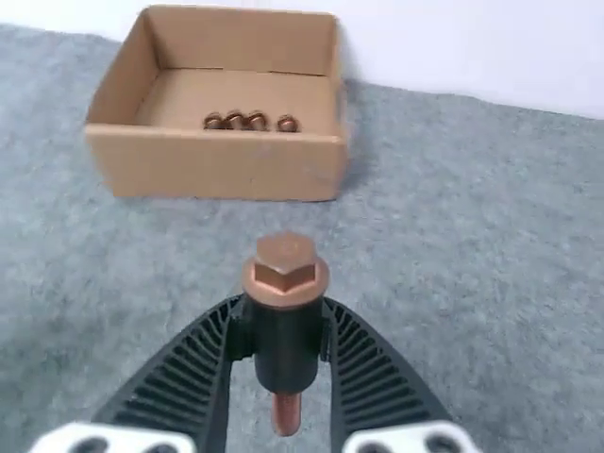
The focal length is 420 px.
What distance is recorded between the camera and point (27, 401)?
0.256 m

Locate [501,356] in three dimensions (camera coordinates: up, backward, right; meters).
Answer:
(-0.088, -0.289, 0.129)

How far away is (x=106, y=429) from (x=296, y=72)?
0.443 m

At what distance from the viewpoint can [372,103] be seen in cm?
45.2

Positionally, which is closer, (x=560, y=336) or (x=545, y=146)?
(x=560, y=336)

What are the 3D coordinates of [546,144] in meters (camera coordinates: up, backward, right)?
(0.082, -0.428, 0.237)

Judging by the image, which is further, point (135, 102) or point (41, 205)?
point (135, 102)

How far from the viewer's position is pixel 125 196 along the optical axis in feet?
1.154

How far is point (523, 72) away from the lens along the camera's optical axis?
44.6 cm

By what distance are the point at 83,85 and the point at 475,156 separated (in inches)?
15.66

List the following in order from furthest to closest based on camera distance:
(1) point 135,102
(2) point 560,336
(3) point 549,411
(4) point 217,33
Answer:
(4) point 217,33
(1) point 135,102
(2) point 560,336
(3) point 549,411

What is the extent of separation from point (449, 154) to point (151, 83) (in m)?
0.308

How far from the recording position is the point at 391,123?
0.434m

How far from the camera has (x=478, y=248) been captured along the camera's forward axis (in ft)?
1.122

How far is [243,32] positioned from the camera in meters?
0.435

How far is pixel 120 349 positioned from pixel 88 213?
121mm

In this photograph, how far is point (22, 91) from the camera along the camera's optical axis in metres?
0.424

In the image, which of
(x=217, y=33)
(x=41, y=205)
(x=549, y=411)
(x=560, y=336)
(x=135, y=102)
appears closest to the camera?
(x=549, y=411)

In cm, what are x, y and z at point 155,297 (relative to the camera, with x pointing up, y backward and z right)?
(-5.0, -30.0, -10.9)

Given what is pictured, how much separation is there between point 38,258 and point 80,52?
0.897 feet

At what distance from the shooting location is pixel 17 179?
0.355 metres

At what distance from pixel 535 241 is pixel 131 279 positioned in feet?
1.043

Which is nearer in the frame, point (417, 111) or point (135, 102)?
point (135, 102)
